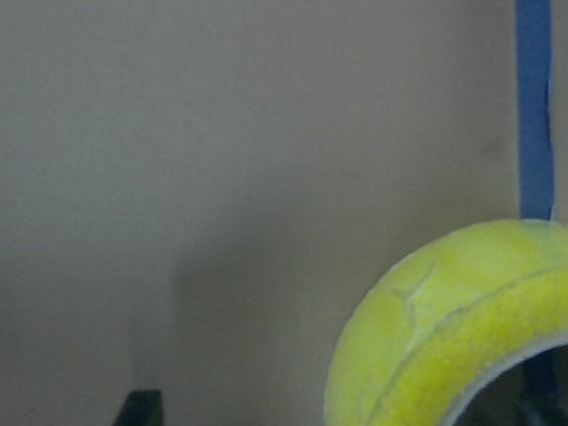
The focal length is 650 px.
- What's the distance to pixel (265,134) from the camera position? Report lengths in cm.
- around 17.9cm
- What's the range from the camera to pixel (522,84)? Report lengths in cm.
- around 17.8cm
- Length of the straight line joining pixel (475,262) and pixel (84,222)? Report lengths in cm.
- around 10.5cm
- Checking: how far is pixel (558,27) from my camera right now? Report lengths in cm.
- around 17.6cm
